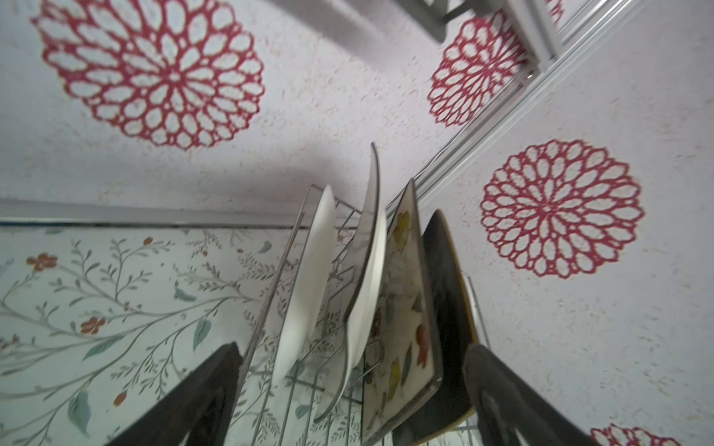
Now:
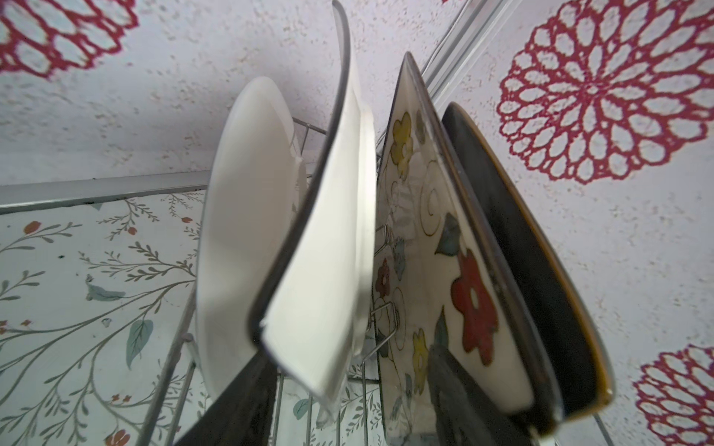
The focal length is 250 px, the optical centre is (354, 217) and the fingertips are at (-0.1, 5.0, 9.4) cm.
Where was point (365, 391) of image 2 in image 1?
[349, 410]
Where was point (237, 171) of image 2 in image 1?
[313, 247]
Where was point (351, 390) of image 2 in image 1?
[339, 408]
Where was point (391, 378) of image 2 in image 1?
[371, 400]
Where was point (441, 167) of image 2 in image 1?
[418, 263]
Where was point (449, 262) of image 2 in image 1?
[416, 316]
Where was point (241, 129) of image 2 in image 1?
[320, 224]
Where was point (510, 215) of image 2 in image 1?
[457, 300]
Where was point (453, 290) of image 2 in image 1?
[416, 332]
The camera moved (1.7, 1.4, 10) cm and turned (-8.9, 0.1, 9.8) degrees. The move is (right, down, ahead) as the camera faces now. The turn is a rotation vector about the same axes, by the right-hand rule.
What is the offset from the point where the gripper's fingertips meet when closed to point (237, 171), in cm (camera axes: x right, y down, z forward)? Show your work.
Same point in image 1: (313, 247)
Lens distortion: small
With the camera's turn undone = (313, 247) rotated by (8.9, -0.1, -9.8) degrees = (315, 215)
Shift in x = 315 − 237 = 78 px
Pixels from centre = 315 − 354 = -39 px
Depth = (focal length × move right − pixels from centre × move ahead) ÷ shift = (250 × 1.7 − (-39) × 10) ÷ 78 = (425 − (-390)) ÷ 78 = 815 ÷ 78 = 10.4 cm
Right of the camera = (x − centre x) × depth ÷ focal length = (237 − 354) × 10.4 ÷ 250 = -4.9 cm
Down from the camera = (y − centre y) × depth ÷ focal length = (171 − 217) × 10.4 ÷ 250 = -1.9 cm
Offset = (right, down, depth) − fingertips = (-4.9, -1.9, 10.4) − (-0.1, 5.0, 9.4) = (-4.8, -6.9, 1.0) cm
Between the fingers? no
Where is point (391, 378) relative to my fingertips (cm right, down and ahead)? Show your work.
Same point in image 1: (371, 400)
Lens distortion: small, but non-square pixels can throw off triangulation
Depth ≈ 21.2 cm
Right of the camera ≈ 3.1 cm
Down from the camera ≈ 12.8 cm
Offset = (right, down, depth) − fingertips = (3.1, 12.8, 21.2) − (-0.1, 5.0, 9.4) = (3.2, 7.8, 11.8) cm
Between the fingers? no
